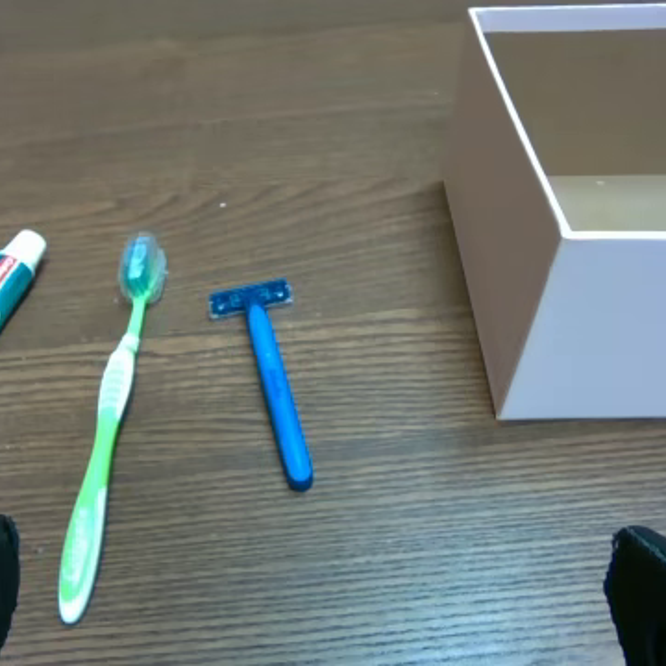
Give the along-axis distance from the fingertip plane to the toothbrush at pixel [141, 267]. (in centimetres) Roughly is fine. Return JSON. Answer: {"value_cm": 22}
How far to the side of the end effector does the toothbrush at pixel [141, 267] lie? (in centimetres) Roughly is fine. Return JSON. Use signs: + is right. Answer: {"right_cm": -9}
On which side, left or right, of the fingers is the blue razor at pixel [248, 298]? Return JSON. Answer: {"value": "left"}
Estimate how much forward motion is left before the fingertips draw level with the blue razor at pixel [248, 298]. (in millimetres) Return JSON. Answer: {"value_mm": 212}
